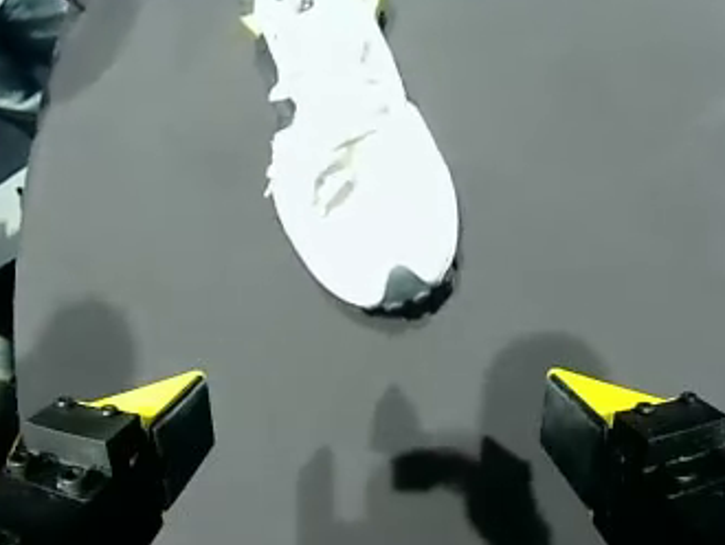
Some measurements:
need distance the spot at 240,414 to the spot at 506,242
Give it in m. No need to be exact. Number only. 0.20
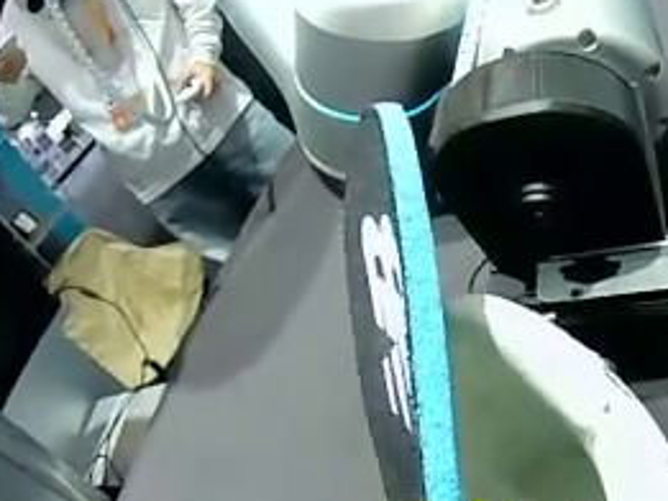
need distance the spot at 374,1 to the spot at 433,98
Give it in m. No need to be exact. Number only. 0.08
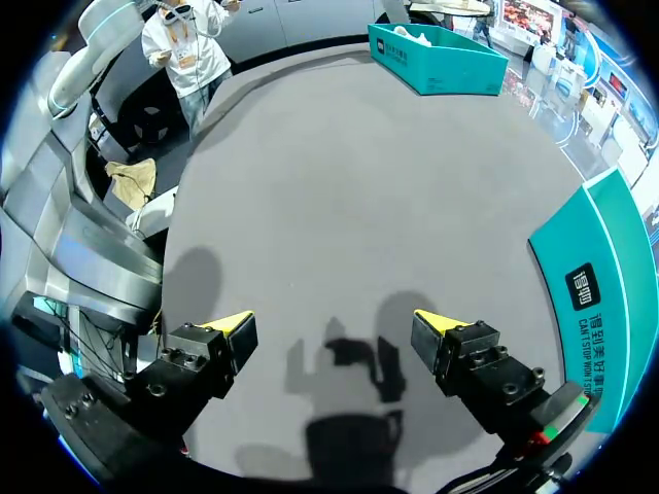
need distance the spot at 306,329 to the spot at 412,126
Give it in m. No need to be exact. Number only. 0.40
